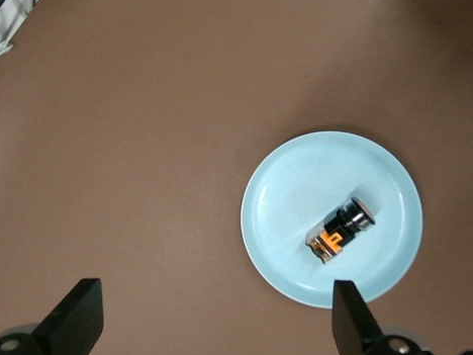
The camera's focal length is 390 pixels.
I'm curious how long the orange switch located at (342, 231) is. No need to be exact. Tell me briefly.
Roughly 69 mm at its longest.
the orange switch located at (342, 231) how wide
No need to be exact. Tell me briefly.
Best guess: 30 mm.
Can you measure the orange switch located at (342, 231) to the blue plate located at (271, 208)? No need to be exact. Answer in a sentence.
That's roughly 79 mm.
